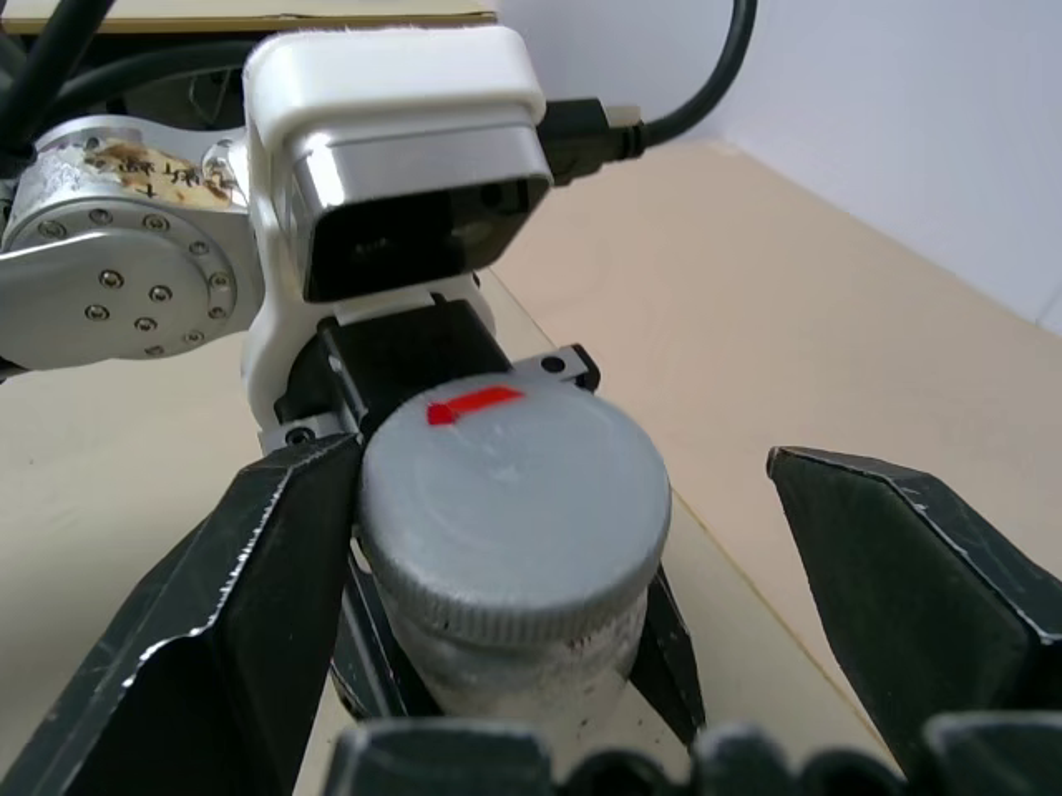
> Tell me the distance from the camera to the lid at (511, 493). In meters, please.
It's roughly 0.096 meters from the lens.
> Could you tell me the width of the lid at (511, 493)? In meters, please.
About 0.045 meters.
> Find the depth of the jar at (508, 654). In meters, please.
Roughly 0.087 meters from the viewpoint.
> Measure how far the lid at (511, 493) and the jar at (508, 654) are from each other. In meters, please.
I'd say 0.022 meters.
